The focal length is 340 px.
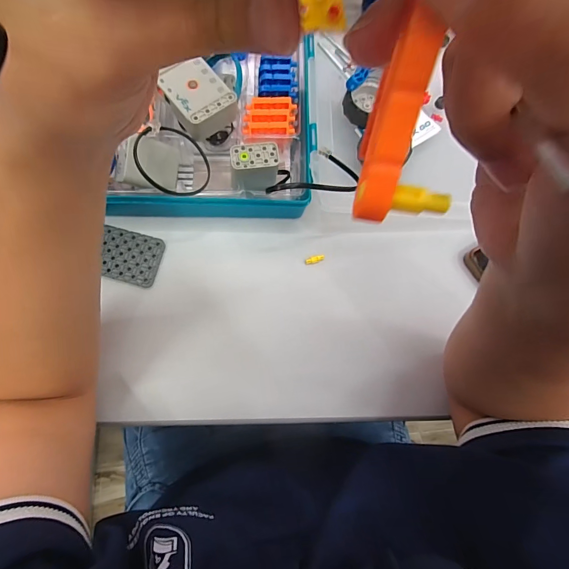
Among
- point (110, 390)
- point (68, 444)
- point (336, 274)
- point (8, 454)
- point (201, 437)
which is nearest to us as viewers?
point (8, 454)

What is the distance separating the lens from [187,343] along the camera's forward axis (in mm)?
327

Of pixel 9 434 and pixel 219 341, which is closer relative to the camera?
pixel 9 434

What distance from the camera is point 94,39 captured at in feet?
0.30

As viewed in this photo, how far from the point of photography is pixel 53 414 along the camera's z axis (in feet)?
0.71

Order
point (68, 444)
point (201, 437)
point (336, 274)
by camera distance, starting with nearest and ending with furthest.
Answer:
point (68, 444)
point (336, 274)
point (201, 437)

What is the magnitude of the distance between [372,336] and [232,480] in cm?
19.1

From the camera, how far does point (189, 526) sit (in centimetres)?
22.2

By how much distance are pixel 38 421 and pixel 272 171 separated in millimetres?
266

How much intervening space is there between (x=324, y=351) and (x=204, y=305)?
0.12m

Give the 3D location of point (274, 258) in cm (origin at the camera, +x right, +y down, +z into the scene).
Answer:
(-1.1, -2.6, 35.1)

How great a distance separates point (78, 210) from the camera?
0.536 feet

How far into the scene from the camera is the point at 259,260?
34.8 cm

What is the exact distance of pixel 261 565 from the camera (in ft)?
0.63

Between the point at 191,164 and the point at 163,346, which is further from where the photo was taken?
the point at 191,164

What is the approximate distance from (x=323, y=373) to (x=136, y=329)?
0.608 ft

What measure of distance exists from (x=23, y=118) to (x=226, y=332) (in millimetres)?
247

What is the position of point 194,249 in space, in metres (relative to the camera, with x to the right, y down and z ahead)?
(-0.092, -0.035, 0.341)

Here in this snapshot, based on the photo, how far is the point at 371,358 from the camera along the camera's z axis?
0.34 metres

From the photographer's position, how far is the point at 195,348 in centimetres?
32.8

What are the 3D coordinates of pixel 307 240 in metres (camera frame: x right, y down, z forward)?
(0.021, -0.045, 0.358)

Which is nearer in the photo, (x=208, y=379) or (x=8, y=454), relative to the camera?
(x=8, y=454)

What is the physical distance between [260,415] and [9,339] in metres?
0.21
